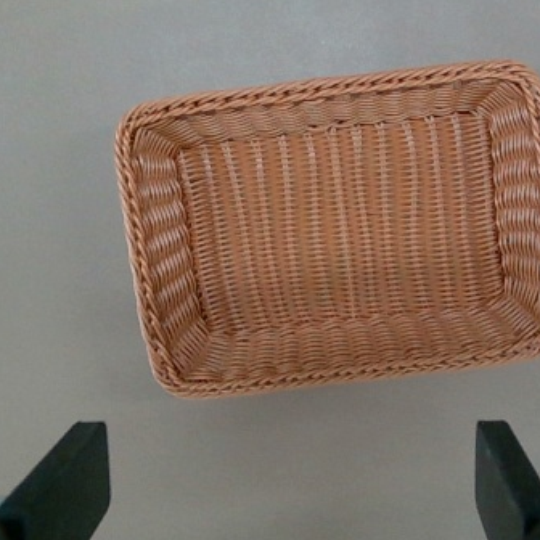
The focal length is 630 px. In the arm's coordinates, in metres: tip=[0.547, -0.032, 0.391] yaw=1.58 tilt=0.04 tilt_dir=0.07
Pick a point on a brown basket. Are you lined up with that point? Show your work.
Brown basket: at (333, 229)
Where the gripper would land: (320, 216)
Error right in the picture ~ 0.011 m
Error up in the picture ~ -0.011 m
Picture right, in the arm's axes = (cos(yaw), sin(yaw)) = (cos(1.58), sin(1.58)) = (-0.009, 1.000)
Picture up, in the arm's axes = (-sin(yaw), cos(yaw)) = (-1.000, -0.009)
Move = error right * picture right + error up * picture up = 0.011 * (-0.009, 1.000) + (-0.011) * (-1.000, -0.009) = (0.011, 0.011) m
New position = tip + move = (0.547, -0.032) + (0.011, 0.011) = (0.558, -0.021) m
Length of the move = sqrt(0.011**2 + 0.011**2) = 0.016 m
Lined up (within 0.02 m)? 0.016 < 0.02, so yes
